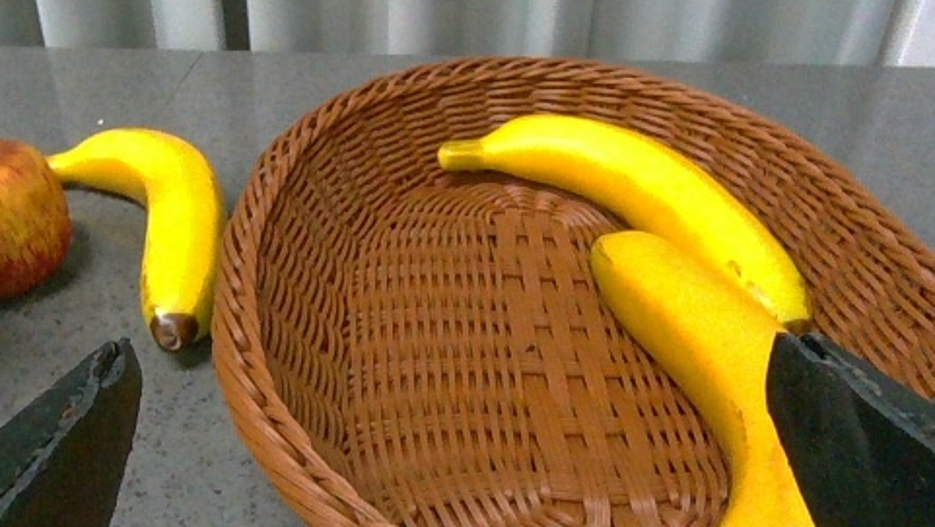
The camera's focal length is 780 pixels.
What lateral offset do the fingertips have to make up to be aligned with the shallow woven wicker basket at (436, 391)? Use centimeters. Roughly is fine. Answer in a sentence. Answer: The arm's lateral step to align the jaws with the shallow woven wicker basket at (436, 391) is 2 cm right.
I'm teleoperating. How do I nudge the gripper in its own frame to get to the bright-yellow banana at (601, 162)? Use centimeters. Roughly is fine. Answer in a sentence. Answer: The hand-frame displacement from the fingertips to the bright-yellow banana at (601, 162) is 11 cm right, 12 cm down and 26 cm forward.
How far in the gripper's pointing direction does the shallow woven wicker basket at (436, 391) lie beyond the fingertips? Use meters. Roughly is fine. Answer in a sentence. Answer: The axial distance from the jaws to the shallow woven wicker basket at (436, 391) is 0.14 m.
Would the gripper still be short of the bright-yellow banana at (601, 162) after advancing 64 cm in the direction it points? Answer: no
